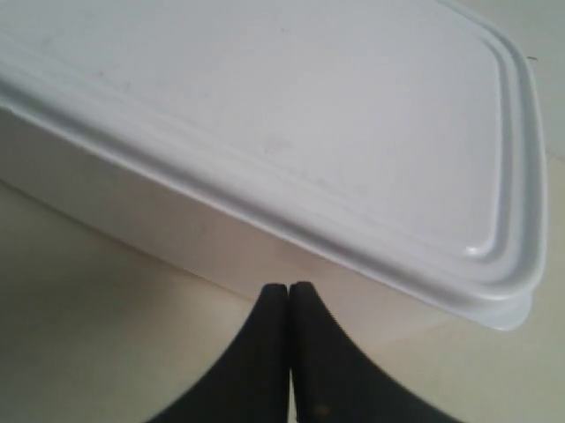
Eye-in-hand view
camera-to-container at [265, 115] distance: 129 mm
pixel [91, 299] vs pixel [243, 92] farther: Pixel [91, 299]
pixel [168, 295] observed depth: 163 mm
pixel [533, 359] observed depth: 197 mm
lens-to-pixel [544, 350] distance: 202 mm
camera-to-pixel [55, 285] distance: 153 mm
